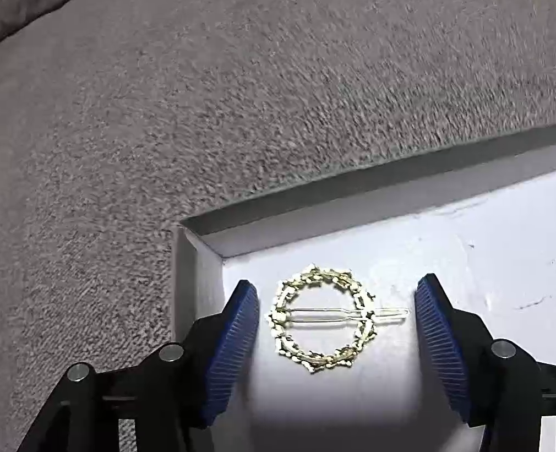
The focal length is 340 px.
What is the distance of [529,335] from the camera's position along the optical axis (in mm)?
101

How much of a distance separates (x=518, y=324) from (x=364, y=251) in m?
0.071

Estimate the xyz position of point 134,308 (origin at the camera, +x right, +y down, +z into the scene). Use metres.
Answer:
(-0.067, 0.038, 0.143)

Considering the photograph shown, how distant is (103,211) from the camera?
172 millimetres

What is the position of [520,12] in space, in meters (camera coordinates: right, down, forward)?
(0.200, -0.183, 0.192)

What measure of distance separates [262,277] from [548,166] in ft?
0.454

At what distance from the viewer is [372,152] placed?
6.06 inches

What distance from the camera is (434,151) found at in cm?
10.7

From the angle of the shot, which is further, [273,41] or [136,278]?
[273,41]

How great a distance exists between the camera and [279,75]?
19.4 cm

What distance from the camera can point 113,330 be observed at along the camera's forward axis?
0.140m

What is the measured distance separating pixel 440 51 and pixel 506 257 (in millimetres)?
143

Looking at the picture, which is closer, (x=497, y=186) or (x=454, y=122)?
(x=497, y=186)

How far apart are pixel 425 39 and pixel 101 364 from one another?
267 mm

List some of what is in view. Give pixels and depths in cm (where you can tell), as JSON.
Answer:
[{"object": "gold ring-shaped hair clip", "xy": [323, 319]}, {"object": "shallow white tray", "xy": [477, 162], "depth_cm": 11.2}, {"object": "grey blanket", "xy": [284, 58], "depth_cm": 20.2}]

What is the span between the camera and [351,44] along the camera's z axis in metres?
0.197

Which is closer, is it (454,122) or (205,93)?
(454,122)

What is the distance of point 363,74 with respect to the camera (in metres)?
0.181
